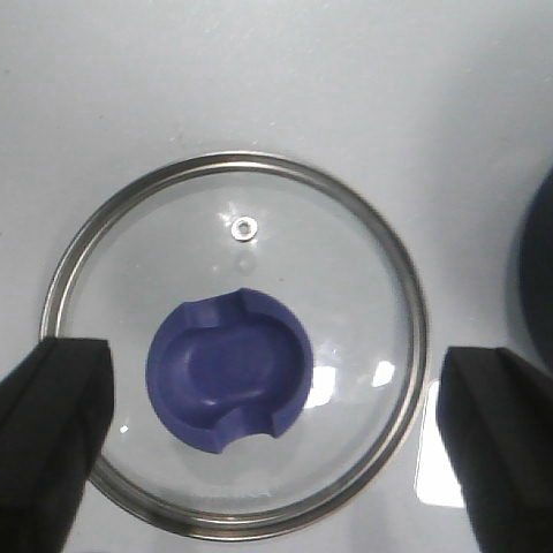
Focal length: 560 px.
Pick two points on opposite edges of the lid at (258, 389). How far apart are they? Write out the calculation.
Real size ≈ 17.5 cm
Edge pixels: (178, 162), (305, 523)
Apparent size = √((305 - 178)² + (523 - 162)²) = 383 px
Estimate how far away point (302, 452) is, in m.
0.265
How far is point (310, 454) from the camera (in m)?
0.265
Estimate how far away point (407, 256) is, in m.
0.259
